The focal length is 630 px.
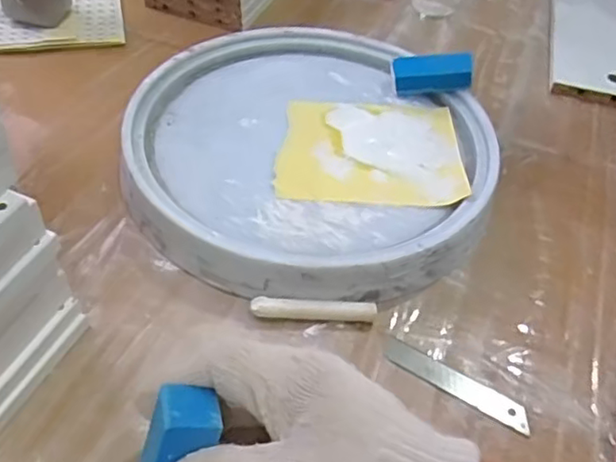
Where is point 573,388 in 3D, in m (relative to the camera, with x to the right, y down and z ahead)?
(0.167, 0.099, 0.401)

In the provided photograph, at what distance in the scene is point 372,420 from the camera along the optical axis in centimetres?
25.1

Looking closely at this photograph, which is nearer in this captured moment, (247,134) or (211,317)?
(211,317)

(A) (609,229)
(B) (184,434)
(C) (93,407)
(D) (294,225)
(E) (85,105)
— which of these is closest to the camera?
(B) (184,434)

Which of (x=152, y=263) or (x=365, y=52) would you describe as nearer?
(x=152, y=263)

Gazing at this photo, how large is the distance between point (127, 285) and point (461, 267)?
0.779 feet

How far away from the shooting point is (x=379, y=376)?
15.80 inches

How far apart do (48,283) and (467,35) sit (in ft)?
1.760

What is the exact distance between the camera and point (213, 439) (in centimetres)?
26.4

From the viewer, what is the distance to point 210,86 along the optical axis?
22.26 inches

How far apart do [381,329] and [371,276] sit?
0.036 metres

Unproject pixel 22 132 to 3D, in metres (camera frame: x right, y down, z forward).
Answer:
(-0.233, -0.080, 0.515)

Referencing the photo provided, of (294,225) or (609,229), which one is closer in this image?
(294,225)

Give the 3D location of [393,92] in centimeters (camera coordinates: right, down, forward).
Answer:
(7.7, -12.5, 57.6)

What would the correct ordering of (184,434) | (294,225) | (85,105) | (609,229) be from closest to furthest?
(184,434) → (294,225) → (609,229) → (85,105)

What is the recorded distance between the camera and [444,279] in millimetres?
457

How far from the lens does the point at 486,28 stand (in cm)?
71.8

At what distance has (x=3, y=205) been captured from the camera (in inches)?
12.08

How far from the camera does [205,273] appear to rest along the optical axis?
1.423 ft

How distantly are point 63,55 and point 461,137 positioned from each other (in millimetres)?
383

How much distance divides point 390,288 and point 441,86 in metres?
0.216

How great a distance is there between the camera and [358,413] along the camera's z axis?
252 millimetres

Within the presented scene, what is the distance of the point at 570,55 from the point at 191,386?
63.0 cm
